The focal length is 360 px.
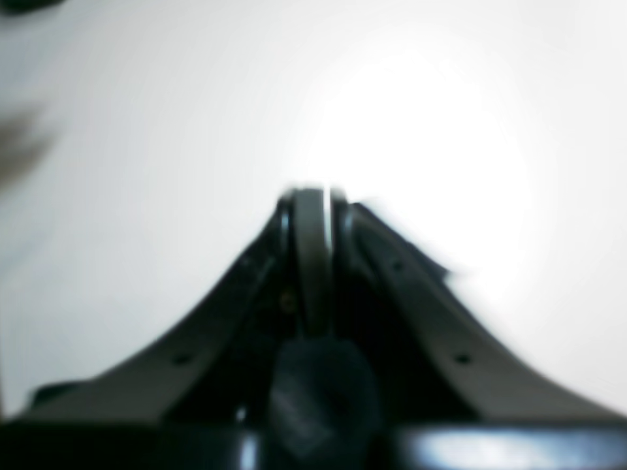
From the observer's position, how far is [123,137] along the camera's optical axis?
9.90 inches

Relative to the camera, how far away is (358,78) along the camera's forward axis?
0.925ft

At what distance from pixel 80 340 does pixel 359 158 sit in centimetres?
20.9

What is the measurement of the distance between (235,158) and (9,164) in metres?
0.146

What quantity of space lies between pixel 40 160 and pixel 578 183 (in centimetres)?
38.8

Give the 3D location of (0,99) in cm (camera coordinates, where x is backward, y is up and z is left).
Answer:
(-25.5, 9.5, 21.9)

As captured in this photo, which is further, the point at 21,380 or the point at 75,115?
the point at 75,115

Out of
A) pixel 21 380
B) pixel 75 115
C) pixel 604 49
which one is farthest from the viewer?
pixel 604 49

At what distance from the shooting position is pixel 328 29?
29.5 centimetres

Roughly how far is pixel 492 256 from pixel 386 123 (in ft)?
0.405

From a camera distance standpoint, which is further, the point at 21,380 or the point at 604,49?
the point at 604,49

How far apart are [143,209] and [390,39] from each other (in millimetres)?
239

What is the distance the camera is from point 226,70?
0.274 meters

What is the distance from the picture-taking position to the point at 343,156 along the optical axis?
0.258 metres

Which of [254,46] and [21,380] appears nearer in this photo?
[21,380]

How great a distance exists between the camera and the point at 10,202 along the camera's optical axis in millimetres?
233

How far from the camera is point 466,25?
1.053ft

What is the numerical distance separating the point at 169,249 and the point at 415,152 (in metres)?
0.185

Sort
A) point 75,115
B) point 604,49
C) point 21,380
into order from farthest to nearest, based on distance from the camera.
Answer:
1. point 604,49
2. point 75,115
3. point 21,380

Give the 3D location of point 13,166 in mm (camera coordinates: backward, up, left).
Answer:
(-240, 45, 197)

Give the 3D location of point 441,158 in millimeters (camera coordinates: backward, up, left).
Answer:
(-265, 57, -96)

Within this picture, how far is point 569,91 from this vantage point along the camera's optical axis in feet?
0.997

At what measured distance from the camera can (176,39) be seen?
28.0 centimetres
